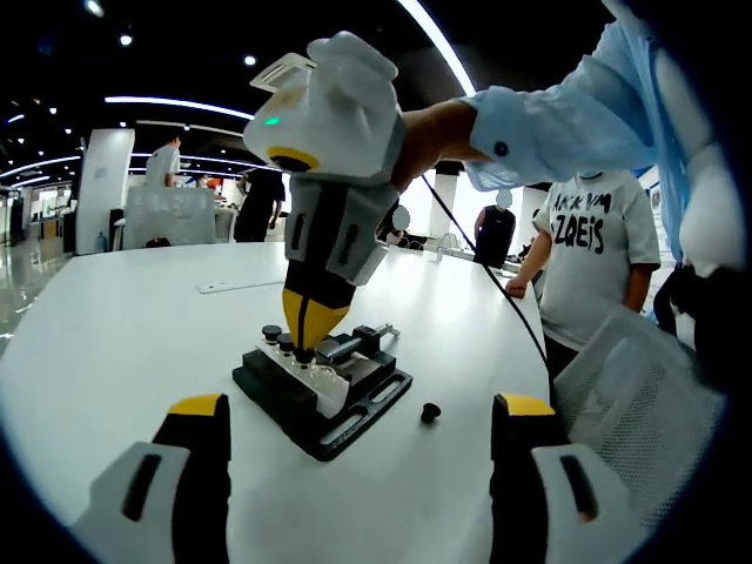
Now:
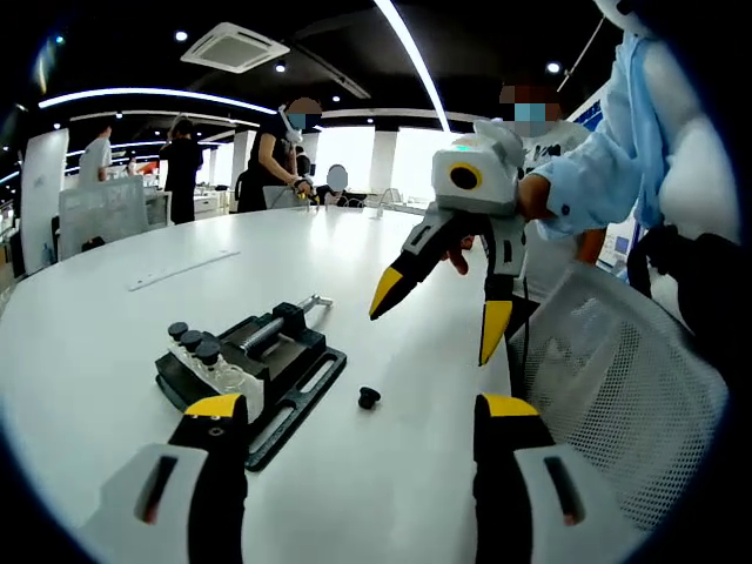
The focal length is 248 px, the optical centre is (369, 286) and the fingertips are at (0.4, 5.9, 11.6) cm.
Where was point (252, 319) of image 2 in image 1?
[329, 336]
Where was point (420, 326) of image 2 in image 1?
[476, 358]
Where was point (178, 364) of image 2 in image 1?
[265, 360]
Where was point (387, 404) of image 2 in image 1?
[445, 421]
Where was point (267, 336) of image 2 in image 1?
[348, 351]
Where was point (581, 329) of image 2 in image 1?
[613, 371]
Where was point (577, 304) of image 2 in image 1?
[611, 348]
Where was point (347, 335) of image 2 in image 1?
[411, 362]
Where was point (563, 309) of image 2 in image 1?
[600, 354]
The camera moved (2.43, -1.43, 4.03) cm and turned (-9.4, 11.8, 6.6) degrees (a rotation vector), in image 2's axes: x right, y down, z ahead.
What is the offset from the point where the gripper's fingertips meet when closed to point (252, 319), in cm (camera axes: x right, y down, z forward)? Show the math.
Same point in image 1: (329, 336)
Lens distortion: too large to triangulate
Depth by eye ≈ 27.4 cm
Right of the camera ≈ -14.2 cm
Down from the camera ≈ 3.9 cm
From the fingertips = (right, down, depth) − fingertips = (-14.2, 3.9, 27.4) − (0.4, 5.9, 11.6) = (-14.6, -2.0, 15.8) cm
Between the fingers? no
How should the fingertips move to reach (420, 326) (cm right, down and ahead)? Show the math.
Same point in image 1: (476, 358)
Lens distortion: too large to triangulate
Depth by eye ≈ 32.6 cm
Right of the camera = (x − centre x) × depth / focal length = (420 − 369) × 32.6 / 248 = 6.7 cm
Down from the camera = (y − centre y) × depth / focal length = (326 − 286) × 32.6 / 248 = 5.3 cm
From the fingertips = (right, down, depth) − fingertips = (6.7, 5.3, 32.6) − (0.4, 5.9, 11.6) = (6.3, -0.6, 21.0) cm
Between the fingers? no
